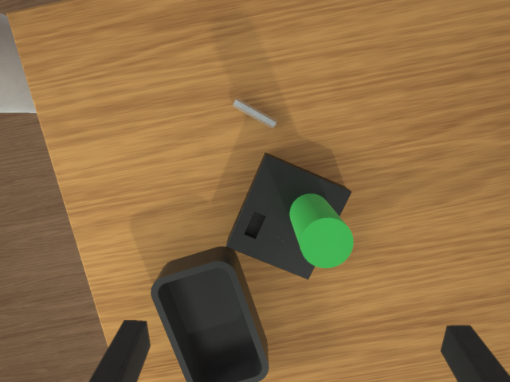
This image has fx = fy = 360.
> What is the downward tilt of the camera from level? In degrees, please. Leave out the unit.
78
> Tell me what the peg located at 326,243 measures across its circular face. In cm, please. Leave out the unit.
2.7
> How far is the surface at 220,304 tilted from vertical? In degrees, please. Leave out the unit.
90
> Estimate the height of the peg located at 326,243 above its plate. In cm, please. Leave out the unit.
5.8
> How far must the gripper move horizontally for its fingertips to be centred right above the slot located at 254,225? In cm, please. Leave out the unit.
1.3
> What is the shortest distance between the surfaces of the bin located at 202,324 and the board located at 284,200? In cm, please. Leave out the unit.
0.7
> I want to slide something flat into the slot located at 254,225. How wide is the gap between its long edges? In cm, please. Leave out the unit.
0.9
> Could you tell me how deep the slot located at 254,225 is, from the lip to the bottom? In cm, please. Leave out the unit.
0.8
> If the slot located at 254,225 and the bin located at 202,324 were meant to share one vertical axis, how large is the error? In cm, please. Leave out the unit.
7.9
